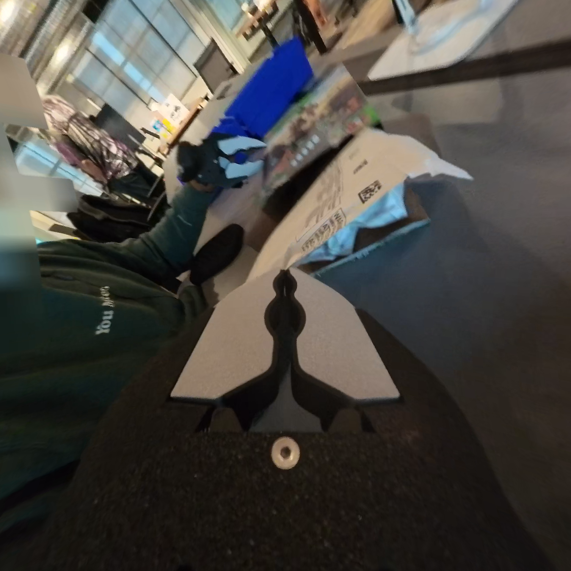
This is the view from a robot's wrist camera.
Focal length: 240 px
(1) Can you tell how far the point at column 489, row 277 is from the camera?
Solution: It's about 21.9 cm away.
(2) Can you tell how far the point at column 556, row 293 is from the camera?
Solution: It's about 18.6 cm away.
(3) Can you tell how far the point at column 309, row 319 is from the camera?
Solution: It's about 9.0 cm away.
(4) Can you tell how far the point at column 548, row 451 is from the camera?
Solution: It's about 15.5 cm away.
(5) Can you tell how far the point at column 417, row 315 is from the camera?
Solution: It's about 24.3 cm away.
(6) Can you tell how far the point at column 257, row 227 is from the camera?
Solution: It's about 41.9 cm away.
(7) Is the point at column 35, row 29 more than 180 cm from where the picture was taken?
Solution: Yes.
